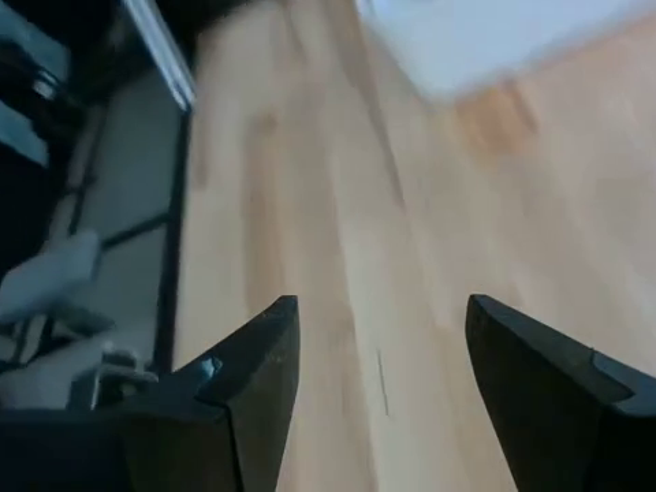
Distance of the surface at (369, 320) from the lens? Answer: Around 24.8 cm
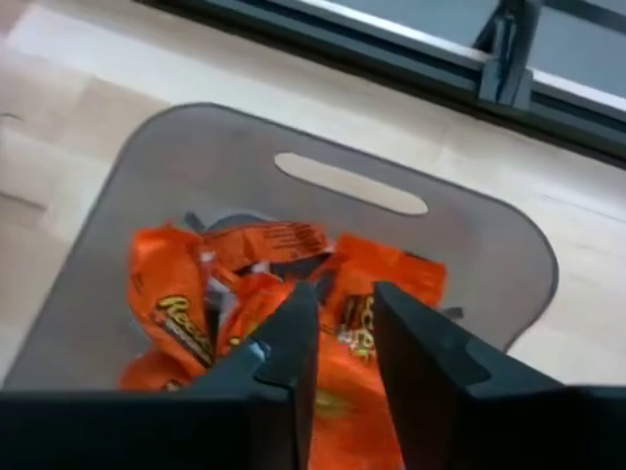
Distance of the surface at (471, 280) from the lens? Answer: Around 17.7 cm
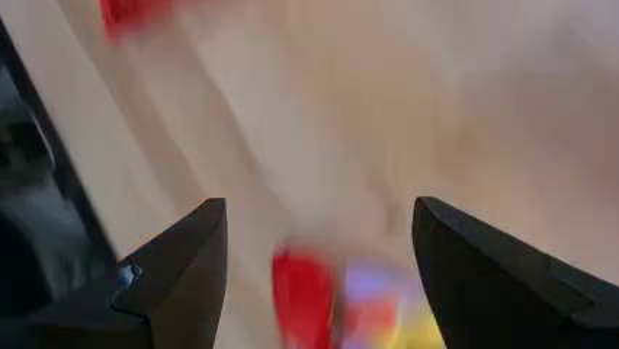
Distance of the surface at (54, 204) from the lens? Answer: Around 32.3 cm
